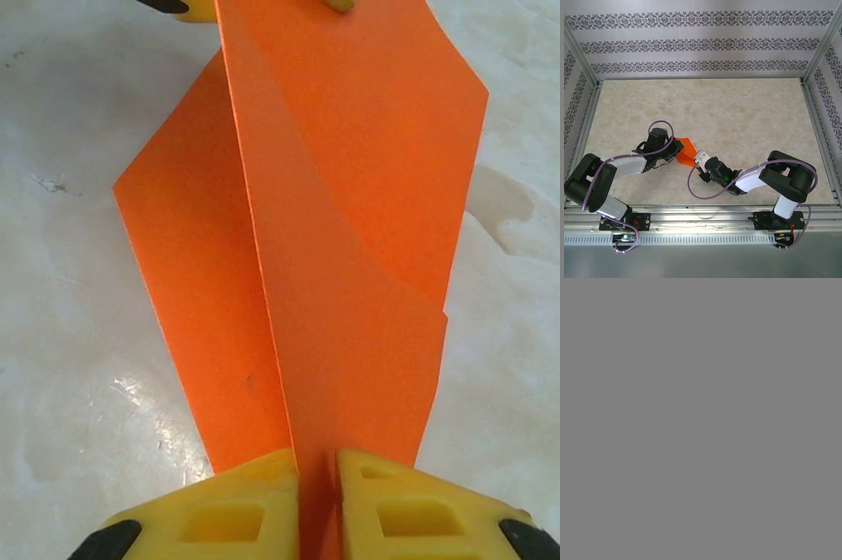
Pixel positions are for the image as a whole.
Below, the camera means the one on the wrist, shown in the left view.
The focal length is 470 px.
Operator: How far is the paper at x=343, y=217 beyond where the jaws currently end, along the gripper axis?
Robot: The paper at x=343, y=217: 0.057 m.
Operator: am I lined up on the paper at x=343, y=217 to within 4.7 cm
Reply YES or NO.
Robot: YES
